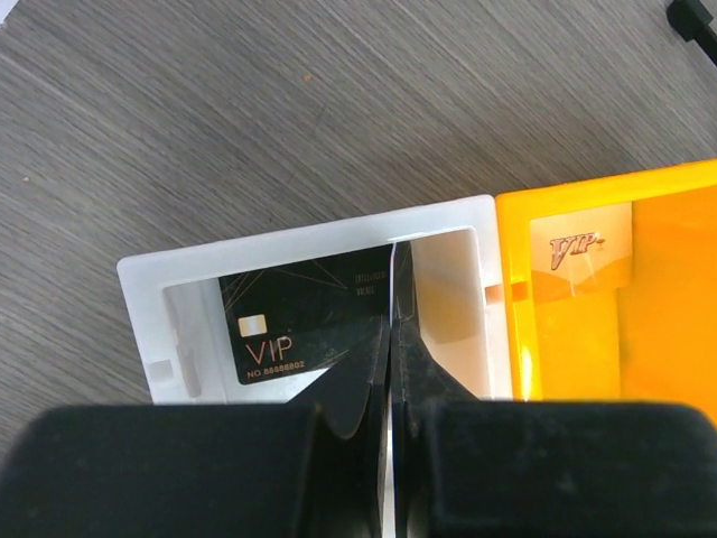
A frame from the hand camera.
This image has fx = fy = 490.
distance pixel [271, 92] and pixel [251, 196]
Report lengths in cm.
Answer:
About 4.7 centimeters.
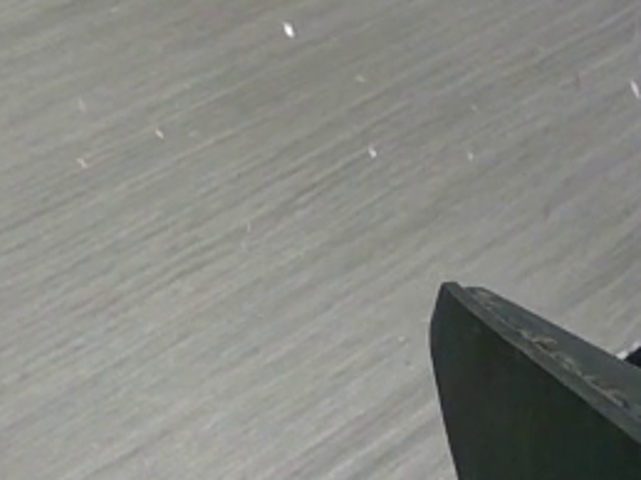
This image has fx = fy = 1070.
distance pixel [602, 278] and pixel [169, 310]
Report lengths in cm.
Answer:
About 20.7 centimeters.
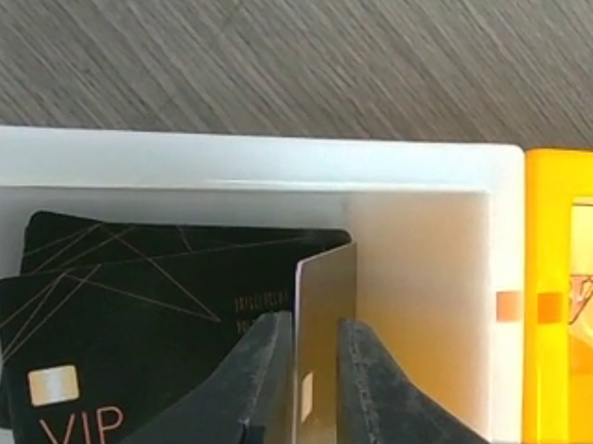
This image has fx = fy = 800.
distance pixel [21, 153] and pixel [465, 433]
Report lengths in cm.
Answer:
About 9.1 centimeters.
